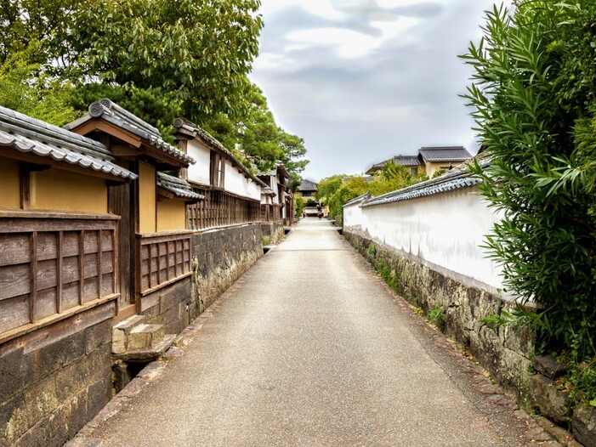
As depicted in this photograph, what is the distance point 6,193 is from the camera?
411cm

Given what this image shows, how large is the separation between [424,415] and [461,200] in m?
4.11

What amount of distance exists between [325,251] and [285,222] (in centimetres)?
2370

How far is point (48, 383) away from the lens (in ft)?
15.0

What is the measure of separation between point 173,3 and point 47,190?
12.4 meters

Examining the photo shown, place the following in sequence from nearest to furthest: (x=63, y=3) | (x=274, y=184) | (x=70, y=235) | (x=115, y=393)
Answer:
1. (x=70, y=235)
2. (x=115, y=393)
3. (x=63, y=3)
4. (x=274, y=184)

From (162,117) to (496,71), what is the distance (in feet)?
33.8

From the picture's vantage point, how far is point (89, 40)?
14.6 m

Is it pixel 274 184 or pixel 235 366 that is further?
pixel 274 184

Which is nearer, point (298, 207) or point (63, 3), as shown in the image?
point (63, 3)

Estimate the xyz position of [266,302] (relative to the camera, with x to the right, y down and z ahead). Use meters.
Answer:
(-0.82, 2.08, 11.88)

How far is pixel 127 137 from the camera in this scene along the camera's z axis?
6224 millimetres

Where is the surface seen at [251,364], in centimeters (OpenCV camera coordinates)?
(-71, 217, 698)

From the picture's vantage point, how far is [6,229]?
397 centimetres

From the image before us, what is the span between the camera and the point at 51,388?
462 cm

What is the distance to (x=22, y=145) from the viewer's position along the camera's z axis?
3586 mm

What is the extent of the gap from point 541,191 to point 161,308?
648cm

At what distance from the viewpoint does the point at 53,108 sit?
11.7 metres

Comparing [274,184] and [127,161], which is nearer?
[127,161]

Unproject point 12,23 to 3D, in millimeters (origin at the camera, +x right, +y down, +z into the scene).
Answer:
(-9697, -6803, 15710)

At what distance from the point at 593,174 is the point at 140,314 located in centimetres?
640

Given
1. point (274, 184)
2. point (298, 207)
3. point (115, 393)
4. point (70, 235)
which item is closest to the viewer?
point (70, 235)

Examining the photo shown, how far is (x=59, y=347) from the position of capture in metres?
4.82
